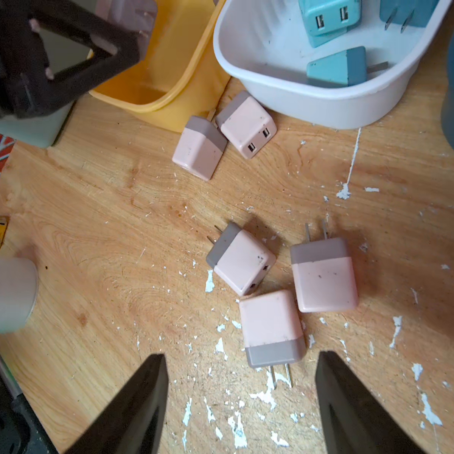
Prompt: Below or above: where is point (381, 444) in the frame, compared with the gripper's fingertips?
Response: Point (381, 444) appears below the gripper's fingertips in the frame.

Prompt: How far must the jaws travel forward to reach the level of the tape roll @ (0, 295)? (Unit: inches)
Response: Approx. 6.9 inches.

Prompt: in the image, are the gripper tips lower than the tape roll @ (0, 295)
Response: Yes.

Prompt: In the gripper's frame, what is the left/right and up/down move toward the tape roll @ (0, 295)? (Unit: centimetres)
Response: The gripper should go 29.8 centimetres left and 12.9 centimetres down.

